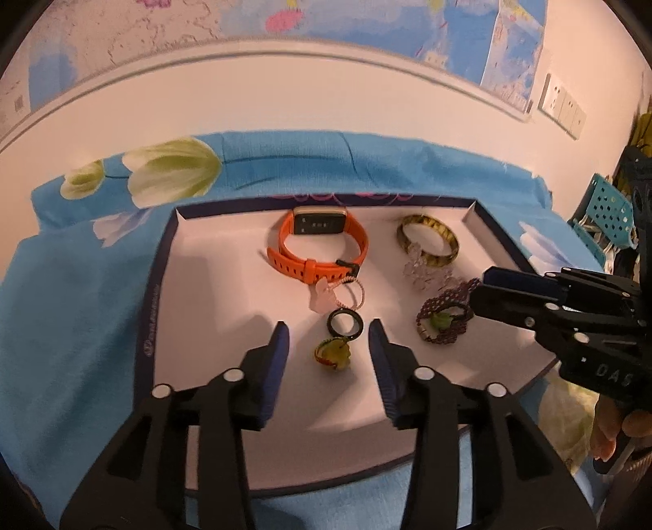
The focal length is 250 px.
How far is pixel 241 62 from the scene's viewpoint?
18.3 centimetres

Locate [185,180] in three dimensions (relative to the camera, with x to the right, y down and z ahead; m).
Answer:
(-0.159, -0.093, 0.238)

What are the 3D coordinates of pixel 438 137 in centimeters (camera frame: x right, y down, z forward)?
(15.9, -18.1, 30.2)

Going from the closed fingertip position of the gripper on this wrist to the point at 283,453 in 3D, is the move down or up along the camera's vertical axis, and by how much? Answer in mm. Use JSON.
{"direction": "down", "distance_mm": 59}

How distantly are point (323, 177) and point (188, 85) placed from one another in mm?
191

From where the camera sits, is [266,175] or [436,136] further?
[436,136]

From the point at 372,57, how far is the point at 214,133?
19.7 cm

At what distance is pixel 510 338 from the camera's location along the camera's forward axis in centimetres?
15.6

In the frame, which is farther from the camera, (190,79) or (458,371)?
(190,79)

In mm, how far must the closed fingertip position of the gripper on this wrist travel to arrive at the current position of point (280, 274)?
58

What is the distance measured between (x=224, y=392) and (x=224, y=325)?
7.8 centimetres

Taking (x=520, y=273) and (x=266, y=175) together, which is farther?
(x=266, y=175)

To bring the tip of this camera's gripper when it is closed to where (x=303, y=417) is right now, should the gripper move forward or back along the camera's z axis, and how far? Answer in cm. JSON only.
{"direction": "back", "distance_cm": 2.0}

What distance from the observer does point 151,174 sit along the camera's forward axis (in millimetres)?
218

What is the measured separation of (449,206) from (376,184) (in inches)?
4.00

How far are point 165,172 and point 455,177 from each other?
15.27 inches

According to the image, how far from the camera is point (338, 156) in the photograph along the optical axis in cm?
26.9

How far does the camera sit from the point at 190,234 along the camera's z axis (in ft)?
0.580

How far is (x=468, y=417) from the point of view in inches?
2.34

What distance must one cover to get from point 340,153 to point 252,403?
266 millimetres

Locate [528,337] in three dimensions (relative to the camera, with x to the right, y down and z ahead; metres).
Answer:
(0.173, 0.064, 0.158)

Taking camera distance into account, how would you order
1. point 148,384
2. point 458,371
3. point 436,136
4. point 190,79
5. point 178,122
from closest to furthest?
point 148,384 → point 458,371 → point 190,79 → point 178,122 → point 436,136

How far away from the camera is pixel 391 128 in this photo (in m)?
0.281

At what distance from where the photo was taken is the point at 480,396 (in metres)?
0.062

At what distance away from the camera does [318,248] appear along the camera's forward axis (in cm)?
19.2

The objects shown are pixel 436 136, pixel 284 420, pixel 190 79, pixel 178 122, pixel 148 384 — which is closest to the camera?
pixel 148 384

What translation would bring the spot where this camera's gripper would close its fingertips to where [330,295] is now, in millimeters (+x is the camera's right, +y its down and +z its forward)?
(2, -14, 29)
